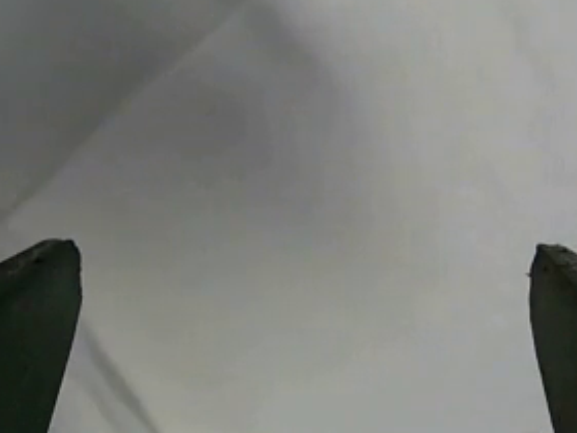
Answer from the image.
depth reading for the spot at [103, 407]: 28.8 centimeters
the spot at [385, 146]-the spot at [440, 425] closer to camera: The spot at [385, 146]
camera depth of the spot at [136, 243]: 26.0 centimeters
